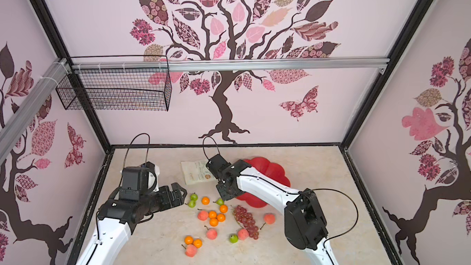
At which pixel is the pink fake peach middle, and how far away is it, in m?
(211, 233), 0.906 m
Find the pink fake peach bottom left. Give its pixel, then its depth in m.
(191, 250), 0.867 m
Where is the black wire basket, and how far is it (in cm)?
(79, 93), 97.5 cm
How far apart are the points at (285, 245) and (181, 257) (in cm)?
38.1
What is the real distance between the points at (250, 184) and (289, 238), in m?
0.171
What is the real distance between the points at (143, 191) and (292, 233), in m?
0.380
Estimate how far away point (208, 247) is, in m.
0.913
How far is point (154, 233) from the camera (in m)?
0.945
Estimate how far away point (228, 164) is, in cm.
81.0
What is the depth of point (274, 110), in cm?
114.9
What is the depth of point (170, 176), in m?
1.115
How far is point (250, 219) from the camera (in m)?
0.950
